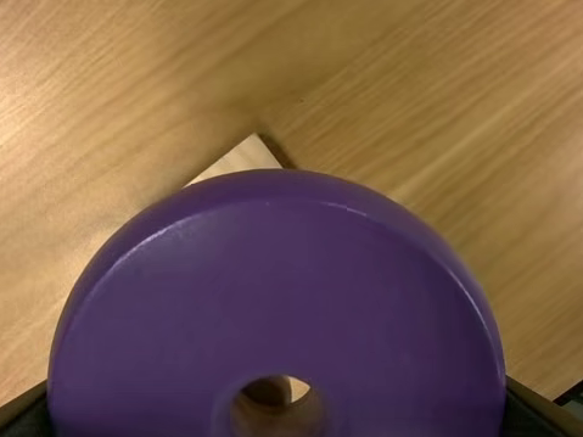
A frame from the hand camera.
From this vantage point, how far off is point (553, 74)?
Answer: 291mm
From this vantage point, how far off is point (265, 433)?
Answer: 83mm
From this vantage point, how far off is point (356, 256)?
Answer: 68mm
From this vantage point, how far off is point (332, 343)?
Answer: 70mm
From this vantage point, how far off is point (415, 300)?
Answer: 70mm
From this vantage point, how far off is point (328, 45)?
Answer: 270mm
